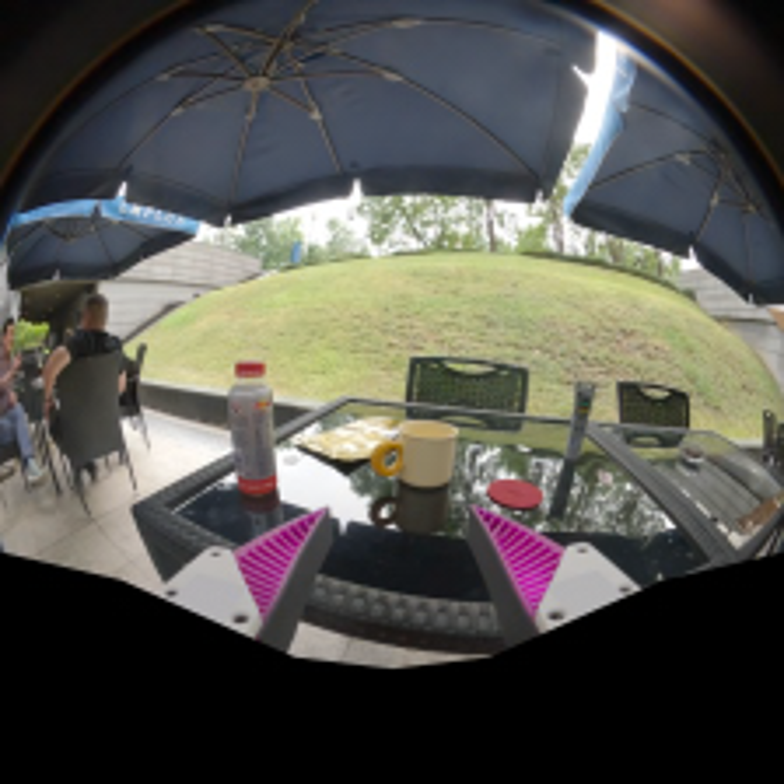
Which of the bottle at x=250, y=421 and the cup at x=421, y=449 is at the front, depth-wise?
the bottle
Teleop here, how wide is the cup at x=421, y=449 so I can set the jaws?
112 mm
Please give distance of the cup at x=421, y=449 from the bottle at x=250, y=421.
229 mm
